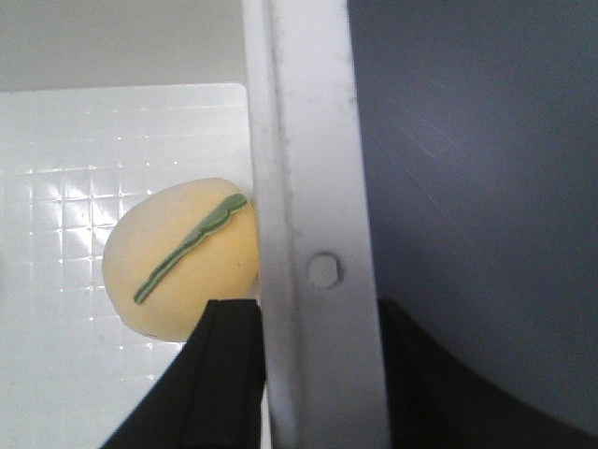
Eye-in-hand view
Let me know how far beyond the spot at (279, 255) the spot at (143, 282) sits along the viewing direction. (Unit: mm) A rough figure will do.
155
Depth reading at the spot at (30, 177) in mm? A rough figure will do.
291
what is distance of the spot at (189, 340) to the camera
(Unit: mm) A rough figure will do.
95
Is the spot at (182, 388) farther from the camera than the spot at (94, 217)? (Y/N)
N
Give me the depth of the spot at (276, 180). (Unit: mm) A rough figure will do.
86
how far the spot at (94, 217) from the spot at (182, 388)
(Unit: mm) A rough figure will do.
271
